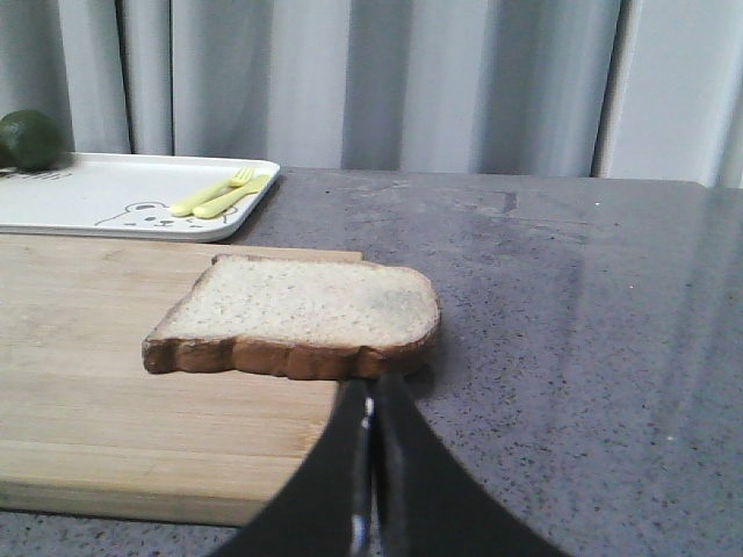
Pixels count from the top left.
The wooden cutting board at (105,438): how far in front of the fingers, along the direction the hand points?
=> Approx. 89 millimeters.
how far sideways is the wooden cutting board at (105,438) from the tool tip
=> Left by 107 millimeters.
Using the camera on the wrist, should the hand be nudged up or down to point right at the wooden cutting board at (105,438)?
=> Down.
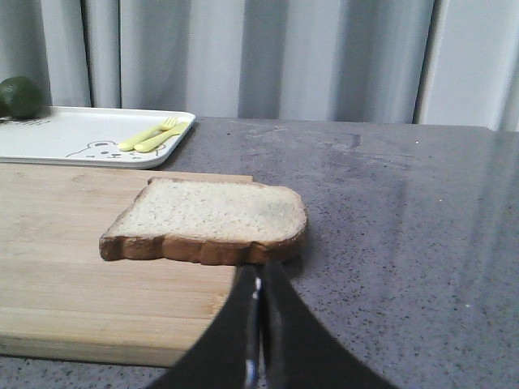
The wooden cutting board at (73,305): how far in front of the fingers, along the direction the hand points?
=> Approx. 89 millimeters.
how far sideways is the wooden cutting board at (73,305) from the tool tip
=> Left by 107 millimeters.
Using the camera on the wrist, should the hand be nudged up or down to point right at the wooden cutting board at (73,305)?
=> Down.
